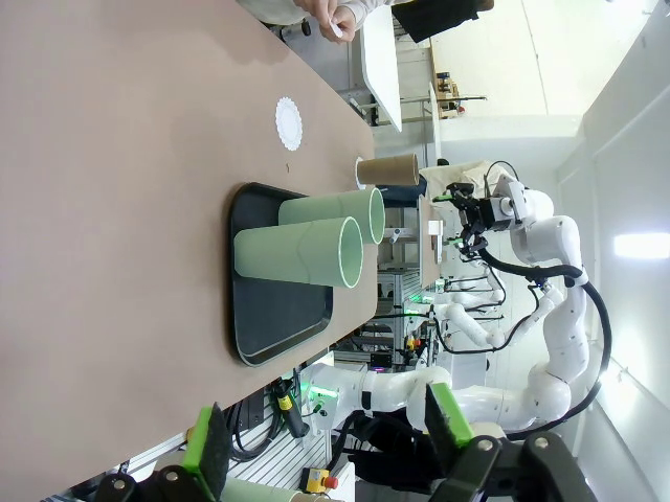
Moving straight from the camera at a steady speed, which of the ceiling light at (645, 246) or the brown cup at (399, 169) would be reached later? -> the ceiling light
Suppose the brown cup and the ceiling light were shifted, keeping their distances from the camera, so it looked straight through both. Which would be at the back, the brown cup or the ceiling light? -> the ceiling light
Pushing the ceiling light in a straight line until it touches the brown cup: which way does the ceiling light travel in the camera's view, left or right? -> left
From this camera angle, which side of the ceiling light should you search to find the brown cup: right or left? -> left
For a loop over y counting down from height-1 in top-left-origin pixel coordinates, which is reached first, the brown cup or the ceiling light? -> the ceiling light
